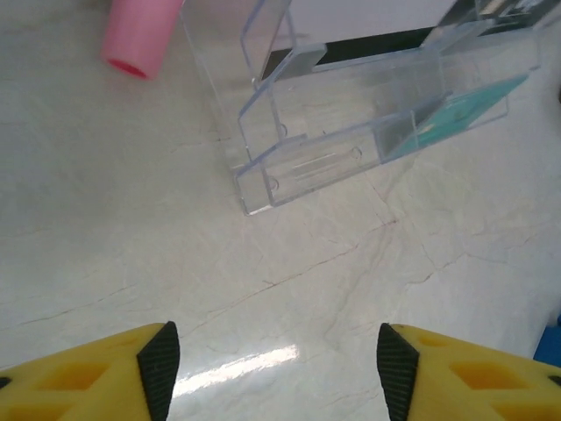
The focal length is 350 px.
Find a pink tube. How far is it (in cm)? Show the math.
Position in the image: (141, 25)
Edge pixels: (109, 21), (168, 41)
Size in the image = √((168 − 109)² + (41 − 21)²) = 62 px
Physical size ≈ 2.3 cm
Depth = focal length × physical size ÷ size in the image = 350 × 2.3 ÷ 62 = 13.0 cm
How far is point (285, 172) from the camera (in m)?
0.188
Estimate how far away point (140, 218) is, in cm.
15.3
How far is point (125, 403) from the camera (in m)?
0.063
